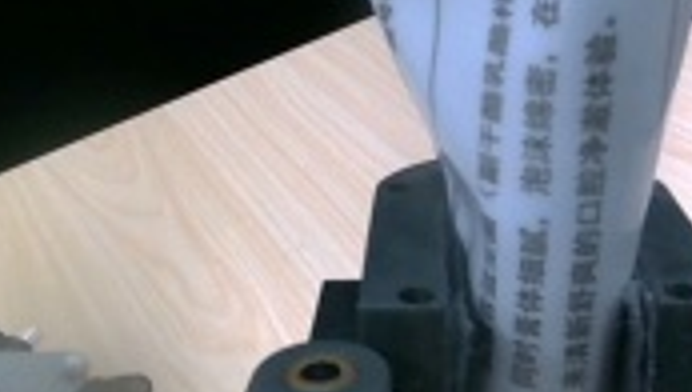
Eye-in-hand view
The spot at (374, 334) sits 77 mm from the camera.
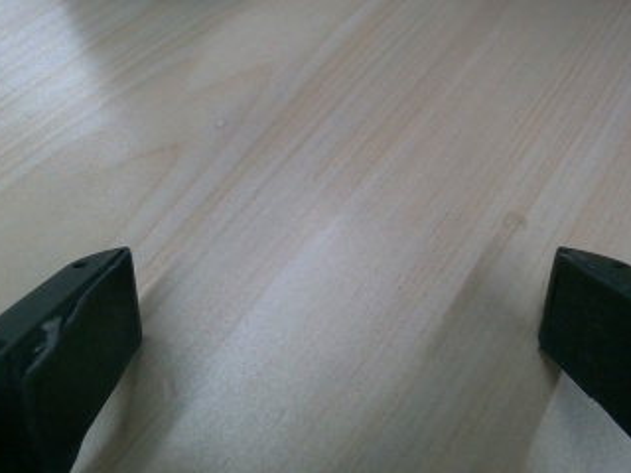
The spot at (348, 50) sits 143 mm from the camera.
